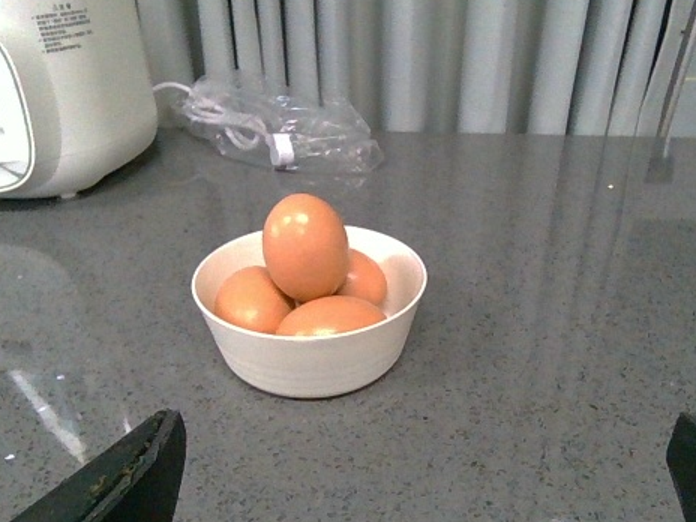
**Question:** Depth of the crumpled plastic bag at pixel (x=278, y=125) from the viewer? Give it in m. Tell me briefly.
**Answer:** Maybe 0.607 meters.

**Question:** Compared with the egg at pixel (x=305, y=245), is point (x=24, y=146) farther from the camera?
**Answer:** yes

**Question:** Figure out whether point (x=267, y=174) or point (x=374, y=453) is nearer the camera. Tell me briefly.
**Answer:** Point (x=374, y=453), by the look of it.

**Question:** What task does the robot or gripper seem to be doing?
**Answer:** Possibly picking or placing eggs.

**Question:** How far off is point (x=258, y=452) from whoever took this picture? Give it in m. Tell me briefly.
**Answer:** Depth: 0.260 meters.

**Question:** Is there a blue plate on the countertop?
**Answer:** No, there is no blue plate in view.

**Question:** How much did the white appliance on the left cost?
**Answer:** Can't tell from the photo.

